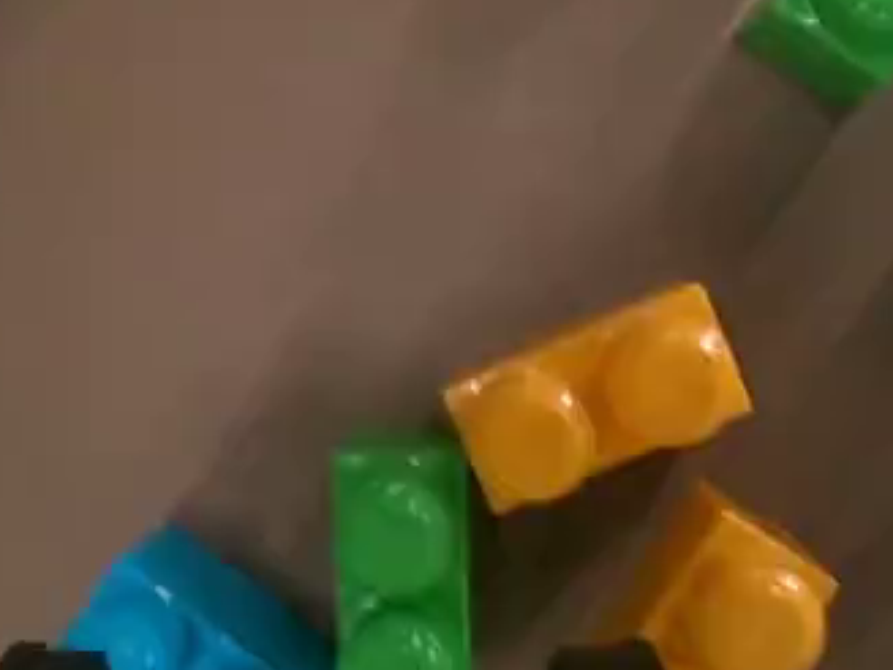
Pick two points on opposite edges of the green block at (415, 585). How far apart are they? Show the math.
Real span ~ 3.0 cm
Edge pixels: (336, 585), (469, 585)
Span in the image = 469 - 336 = 133 px
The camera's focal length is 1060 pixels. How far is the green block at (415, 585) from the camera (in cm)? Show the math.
Depth = focal length * real span / span in the image = 1060 * 3.0 / 133 = 23.9 cm
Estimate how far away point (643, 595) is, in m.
0.252
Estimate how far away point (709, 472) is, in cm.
27.0
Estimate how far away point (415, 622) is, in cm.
22.9
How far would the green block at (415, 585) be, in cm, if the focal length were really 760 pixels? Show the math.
Depth = focal length * real span / span in the image = 760 * 3.0 / 133 = 17.1 cm
